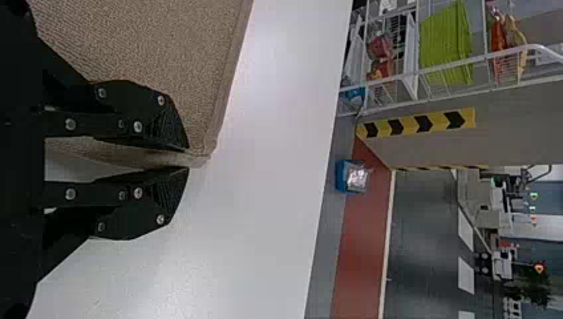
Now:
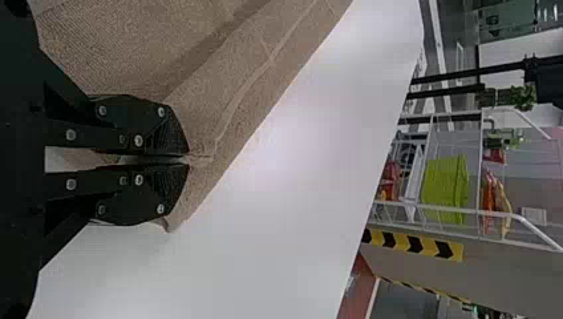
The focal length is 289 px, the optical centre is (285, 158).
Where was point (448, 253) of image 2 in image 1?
[459, 121]
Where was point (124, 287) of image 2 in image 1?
out of view
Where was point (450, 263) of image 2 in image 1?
[463, 132]
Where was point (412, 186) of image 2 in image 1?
[409, 63]
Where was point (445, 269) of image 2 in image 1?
[459, 139]
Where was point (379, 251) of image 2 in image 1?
[388, 142]
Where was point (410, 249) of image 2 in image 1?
[420, 129]
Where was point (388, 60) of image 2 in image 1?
out of view
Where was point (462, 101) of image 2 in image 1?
out of view
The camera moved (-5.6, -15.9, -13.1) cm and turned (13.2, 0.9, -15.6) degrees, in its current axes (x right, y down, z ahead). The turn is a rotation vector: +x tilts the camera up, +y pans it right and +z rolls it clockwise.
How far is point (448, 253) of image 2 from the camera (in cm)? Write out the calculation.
Match in image 1: (459, 121)
Lens distortion: small
Corrected for the turn = (459, 121) rotated by (-13.2, -0.9, 15.6) degrees = (450, 235)
Disparity in y = 235 - 253 = -18 px
Pixels from centre = 235 - 158 = 77 px
Depth = (focal length * move down - pixels from centre * move ahead) / disparity = (289 * (-15.9) - 77 * (-13.1)) / (-18) = (-4595.1 - (-1008.7)) / (-18) = -3586.4 / (-18) = 199.2 cm
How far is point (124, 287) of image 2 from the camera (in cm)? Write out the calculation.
Match in image 1: out of view, so can't triangulate
Estimated depth: about 22.2 cm
